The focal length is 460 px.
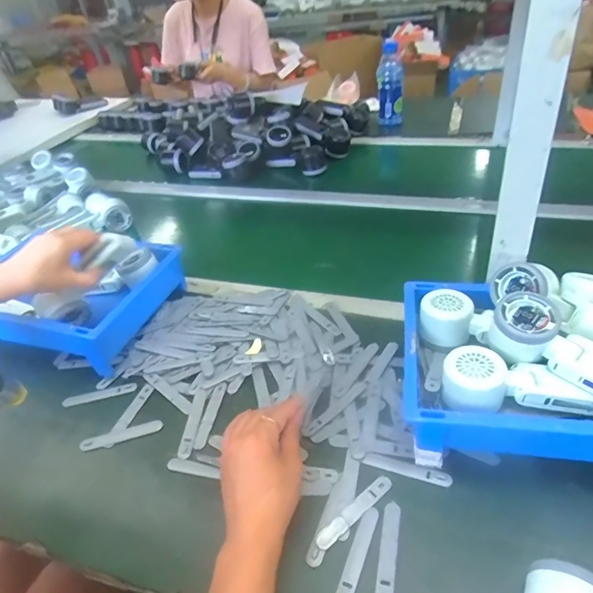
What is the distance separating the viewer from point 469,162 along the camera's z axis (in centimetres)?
117.5

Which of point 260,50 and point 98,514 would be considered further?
point 260,50

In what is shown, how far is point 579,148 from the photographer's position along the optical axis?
3.387 ft

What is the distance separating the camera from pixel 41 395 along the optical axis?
60.2 centimetres

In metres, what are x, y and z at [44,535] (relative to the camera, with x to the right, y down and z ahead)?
(-0.249, 0.237, 0.452)

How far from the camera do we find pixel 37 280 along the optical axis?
0.529 m

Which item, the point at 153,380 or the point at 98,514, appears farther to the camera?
the point at 153,380

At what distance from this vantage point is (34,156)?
44.75 inches

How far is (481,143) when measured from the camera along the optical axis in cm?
109.5

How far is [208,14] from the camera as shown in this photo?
1517mm

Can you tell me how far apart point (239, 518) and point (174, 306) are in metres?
0.383

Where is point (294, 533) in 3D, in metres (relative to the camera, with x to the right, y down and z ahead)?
(-0.002, 0.219, 0.423)

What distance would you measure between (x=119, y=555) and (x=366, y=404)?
0.291 meters

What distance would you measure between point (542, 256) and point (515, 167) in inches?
20.80

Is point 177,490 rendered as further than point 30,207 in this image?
No

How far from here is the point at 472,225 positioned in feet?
2.949

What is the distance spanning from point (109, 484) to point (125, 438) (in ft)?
0.181

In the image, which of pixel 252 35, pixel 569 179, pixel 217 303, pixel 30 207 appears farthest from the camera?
pixel 252 35

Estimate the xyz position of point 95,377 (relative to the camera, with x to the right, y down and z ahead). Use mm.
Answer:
(-269, 108, 612)

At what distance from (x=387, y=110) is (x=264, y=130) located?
38.2cm

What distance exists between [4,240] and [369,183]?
3.134ft

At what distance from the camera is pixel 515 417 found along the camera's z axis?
40.8 centimetres

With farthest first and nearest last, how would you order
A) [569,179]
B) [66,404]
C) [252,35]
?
[252,35]
[569,179]
[66,404]
